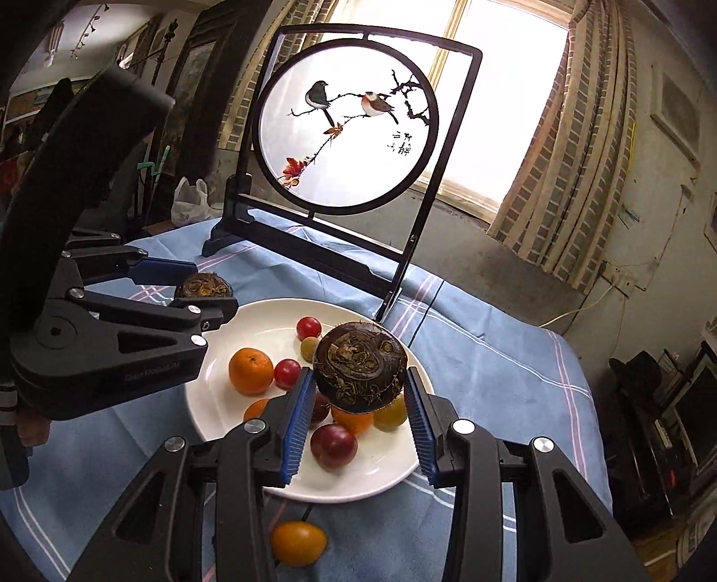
Now determine: the spot at (148, 457) or the spot at (459, 231), which is farther from the camera?
spot at (459, 231)
Quick one: depth of the spot at (269, 509) (m)?
0.165
How far back from the lens is the spot at (472, 353) (m)?
0.424
Distance of the spot at (279, 379) from the lens (m)?
0.256
Does the gap between the lens and the spot at (393, 479) exceed 0.1 m? Yes or no?
Yes
